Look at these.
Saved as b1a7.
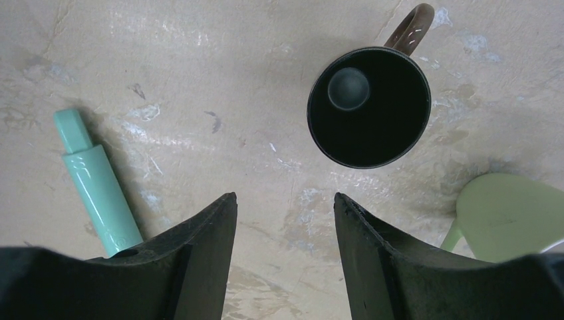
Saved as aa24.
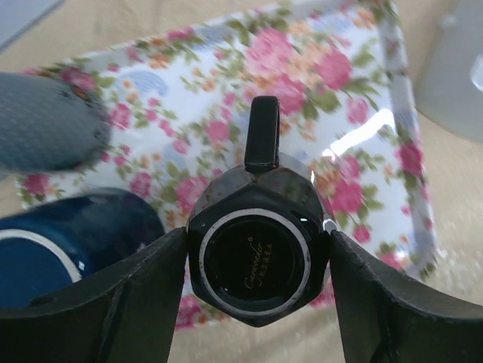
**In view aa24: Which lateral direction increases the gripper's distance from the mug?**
right

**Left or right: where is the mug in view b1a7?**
right

